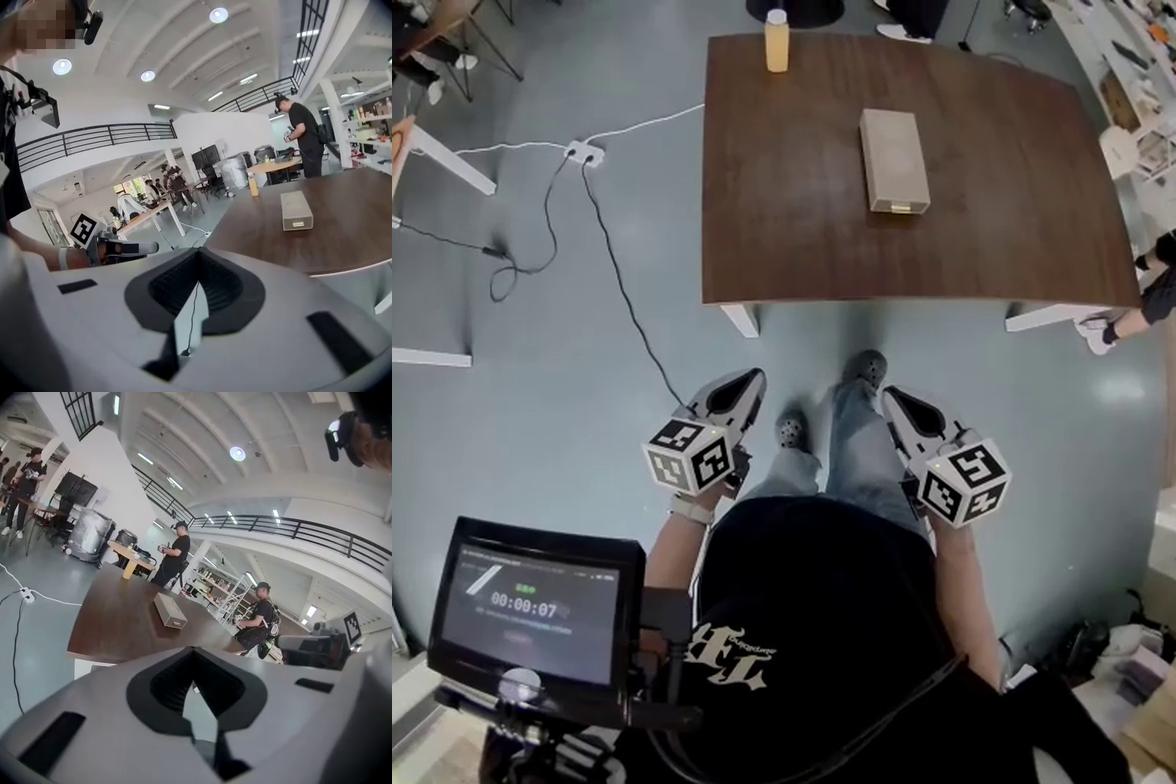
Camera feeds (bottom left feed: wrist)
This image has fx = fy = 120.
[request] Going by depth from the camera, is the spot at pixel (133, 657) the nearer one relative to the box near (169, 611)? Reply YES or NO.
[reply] YES
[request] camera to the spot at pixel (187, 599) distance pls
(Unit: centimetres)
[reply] Close to 133.7 cm.
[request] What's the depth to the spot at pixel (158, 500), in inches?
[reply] Its depth is about 173.5 in.
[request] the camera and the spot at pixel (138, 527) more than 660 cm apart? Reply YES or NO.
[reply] NO
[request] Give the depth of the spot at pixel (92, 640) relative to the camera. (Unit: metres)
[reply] Close to 0.233 m.
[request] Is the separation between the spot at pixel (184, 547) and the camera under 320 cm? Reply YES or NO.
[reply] YES
